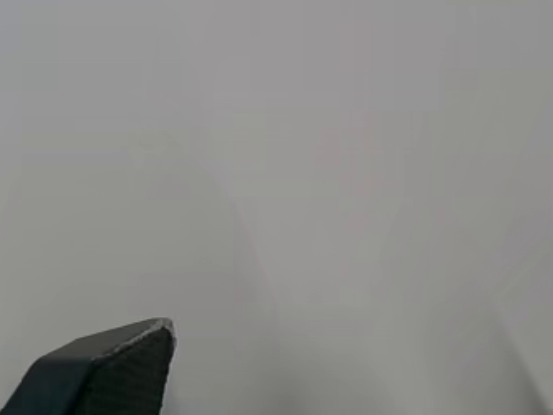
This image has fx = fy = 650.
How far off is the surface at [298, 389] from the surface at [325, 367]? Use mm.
Around 7mm

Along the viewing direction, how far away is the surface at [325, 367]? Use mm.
Around 123mm

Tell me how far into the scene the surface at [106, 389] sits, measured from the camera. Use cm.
Around 7cm

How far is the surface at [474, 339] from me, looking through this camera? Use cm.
Around 13cm

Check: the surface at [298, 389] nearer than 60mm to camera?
No

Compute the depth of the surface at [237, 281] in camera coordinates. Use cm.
Around 13cm

